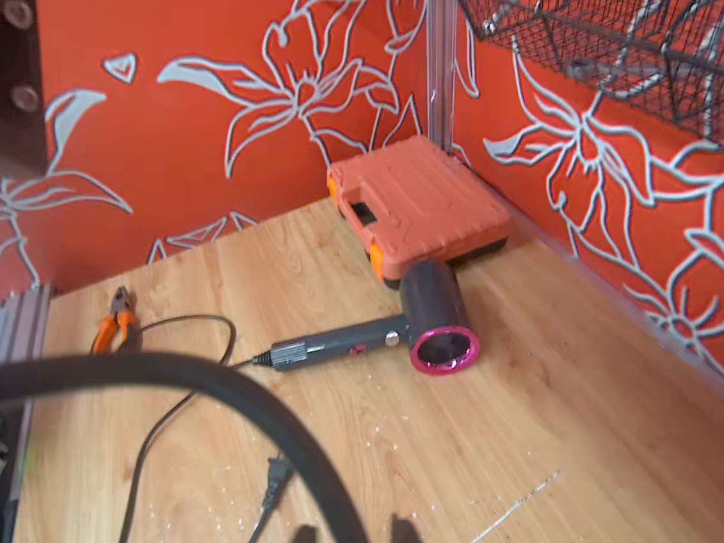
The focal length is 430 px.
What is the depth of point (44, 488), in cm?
46.6
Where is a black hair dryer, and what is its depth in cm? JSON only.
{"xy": [430, 324], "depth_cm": 45.5}
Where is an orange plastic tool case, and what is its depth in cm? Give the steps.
Position in the image: (417, 207)
Edge pixels: (354, 229), (479, 181)
Size in the image = √((479 - 354)² + (229 - 181)²) = 134 px
True size ≈ 19.6 cm
Depth = focal length × true size / size in the image = 430 × 19.6 / 134 = 62.9 cm
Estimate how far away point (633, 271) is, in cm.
53.0
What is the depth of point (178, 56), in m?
0.599
